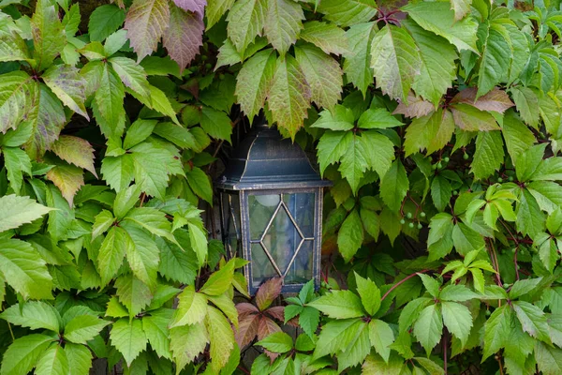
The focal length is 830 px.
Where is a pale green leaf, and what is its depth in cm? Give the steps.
Location: (394, 61)
Opposite edges: (391, 24), (398, 98)
Span in the image = √((398 - 391)² + (98 - 24)²) = 74 px
Physical span ≈ 10.6 cm
Depth = focal length × physical span / span in the image = 830 × 10.6 / 74 = 118.9 cm
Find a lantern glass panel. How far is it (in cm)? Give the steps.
Location: (282, 236)
Opposite edges: (282, 193), (285, 283)
Span in the image = √((285 - 282)² + (283 - 193)²) = 90 px
Physical span ≈ 13.8 cm
Depth = focal length × physical span / span in the image = 830 × 13.8 / 90 = 127.3 cm
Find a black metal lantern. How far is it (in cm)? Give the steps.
Location: (272, 210)
Opposite edges: (258, 126), (285, 291)
Span in the image = √((285 - 258)² + (291 - 126)²) = 167 px
Physical span ≈ 25.4 cm
Depth = focal length × physical span / span in the image = 830 × 25.4 / 167 = 126.2 cm
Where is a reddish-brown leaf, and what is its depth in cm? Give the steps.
Location: (184, 36)
Opposite edges: (182, 69), (184, 10)
Span in the image = √((184 - 182)² + (69 - 10)²) = 59 px
Physical span ≈ 8.2 cm
Depth = focal length × physical span / span in the image = 830 × 8.2 / 59 = 115.4 cm
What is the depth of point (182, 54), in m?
1.159
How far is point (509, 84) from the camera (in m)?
1.245
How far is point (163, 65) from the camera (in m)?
1.197
